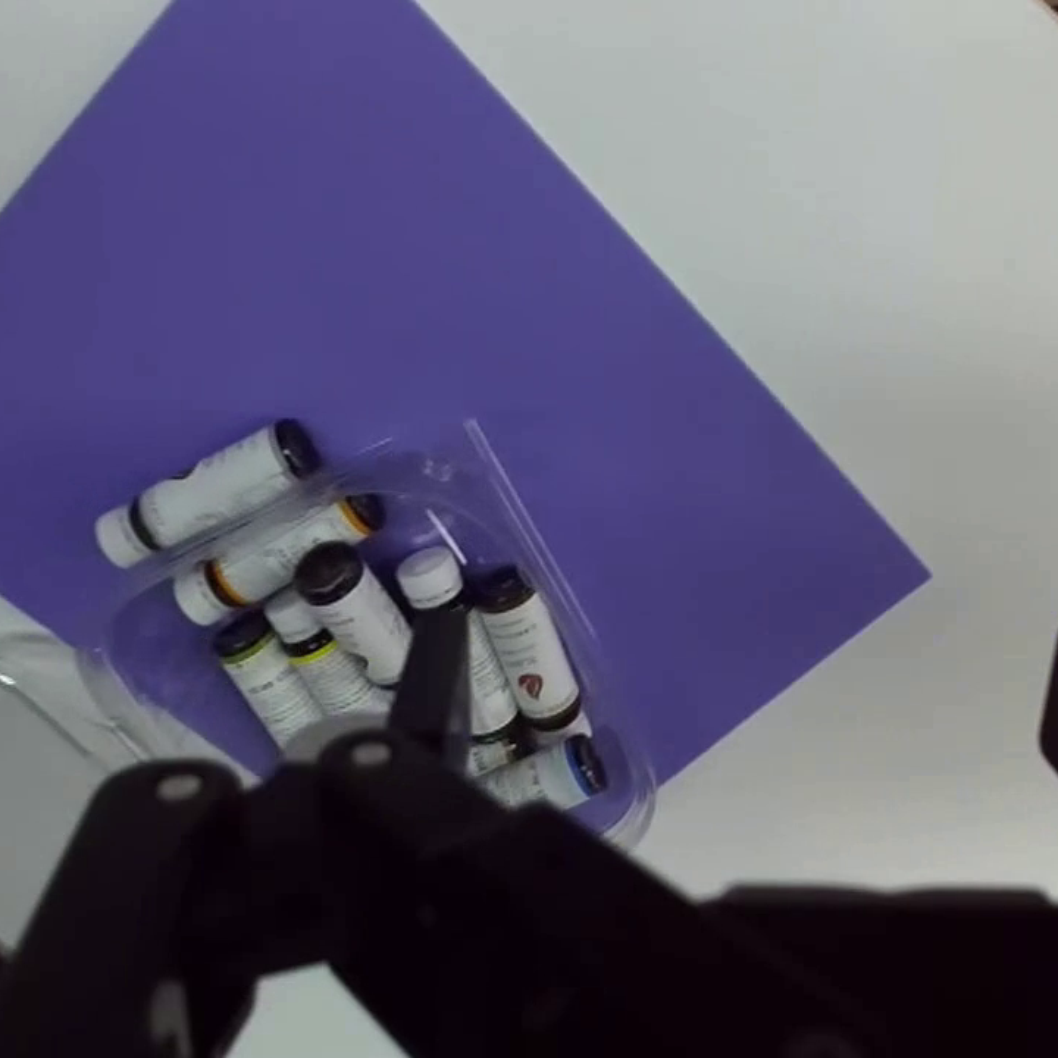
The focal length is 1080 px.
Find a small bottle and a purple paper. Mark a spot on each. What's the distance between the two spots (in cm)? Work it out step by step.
Small bottle: pixel (246, 472), depth ≈ 36.4 cm
Purple paper: pixel (299, 240), depth ≈ 35.1 cm
Offset in the image plane ≈ 7.8 cm
Depth offset = 36.4 - 35.1 = 1.3 cm
Total distance = sqrt(offset in the image plane^2 + depth offset^2) = sqrt(7.8^2 + 1.3^2) = 7.9 cm
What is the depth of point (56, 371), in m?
0.37
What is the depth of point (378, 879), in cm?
10.6
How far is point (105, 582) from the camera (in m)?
0.41
